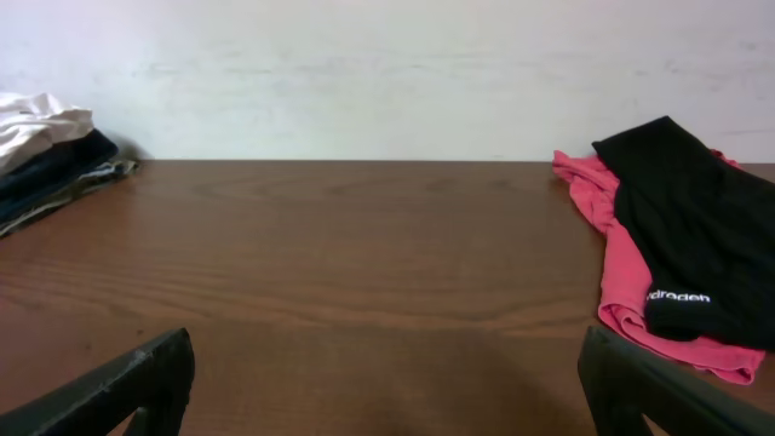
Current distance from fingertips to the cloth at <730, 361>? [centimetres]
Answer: The cloth at <730, 361> is located 30.6 cm from the end effector's fingertips.
